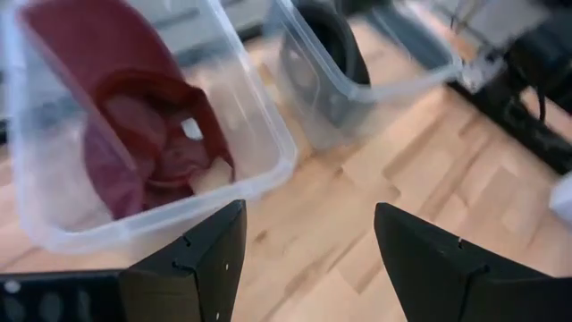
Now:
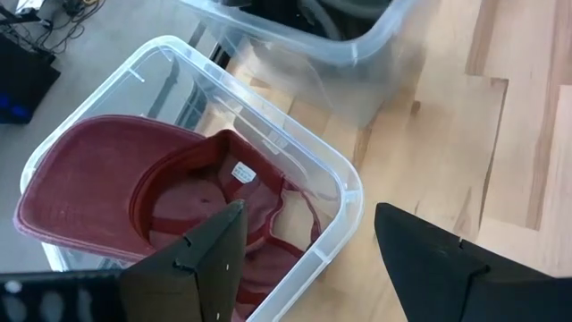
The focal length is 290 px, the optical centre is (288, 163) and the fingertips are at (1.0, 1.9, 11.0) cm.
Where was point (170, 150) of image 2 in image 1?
[154, 68]
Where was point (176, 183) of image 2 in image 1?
[133, 96]
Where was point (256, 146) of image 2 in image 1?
[219, 115]
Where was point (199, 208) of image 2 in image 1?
[144, 129]
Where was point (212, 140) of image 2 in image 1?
[187, 88]
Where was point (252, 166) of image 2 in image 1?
[202, 129]
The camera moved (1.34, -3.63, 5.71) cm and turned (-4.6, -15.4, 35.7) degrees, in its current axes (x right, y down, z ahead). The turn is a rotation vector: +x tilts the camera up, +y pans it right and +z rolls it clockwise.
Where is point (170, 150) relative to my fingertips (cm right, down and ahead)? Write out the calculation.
In image 1: (154, 68)
Lens distortion: small
With the camera's turn undone = (154, 68) rotated by (4.6, 15.4, -35.7) degrees = (201, 121)
Disparity in x = 201 - 170 = 31 px
Pixels from centre = 201 - 288 = -87 px
Depth = (focal length * move right - pixels from centre * move ahead) / disparity = (290 * 1.34 - (-87) * 5.71) / 31 = (388.6 - (-496.77)) / 31 = 885.37 / 31 = 28.6 cm
Right of the camera = (x - centre x) * depth / focal length = (170 - 288) * 28.6 / 290 = -11.6 cm
Down from the camera = (y - centre y) * depth / focal length = (150 - 163) * 28.6 / 290 = -1.3 cm
Offset = (right, down, depth) - fingertips = (-11.6, -1.3, 28.6) - (1.0, 1.9, 11.0) = (-12.6, -3.2, 17.6) cm
If I closed now, would that point be between the fingertips? no
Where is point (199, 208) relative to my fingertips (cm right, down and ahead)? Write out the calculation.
In image 1: (144, 129)
Lens distortion: small
With the camera's turn undone = (144, 129) rotated by (4.6, 15.4, -35.7) degrees = (227, 171)
Disparity in y = 171 - 208 = -37 px
Pixels from centre = 171 - 163 = 8 px
Depth = (focal length * move down - pixels from centre * move ahead) / disparity = (290 * (-3.63) - 8 * 5.71) / (-37) = (-1052.7 - 45.68) / (-37) = -1098.38 / (-37) = 29.7 cm
Right of the camera = (x - centre x) * depth / focal length = (199 - 288) * 29.7 / 290 = -9.1 cm
Down from the camera = (y - centre y) * depth / focal length = (208 - 163) * 29.7 / 290 = 4.6 cm
Offset = (right, down, depth) - fingertips = (-9.1, 4.6, 29.7) - (1.0, 1.9, 11.0) = (-10.1, 2.7, 18.7) cm
If I closed now, would that point be between the fingertips? no
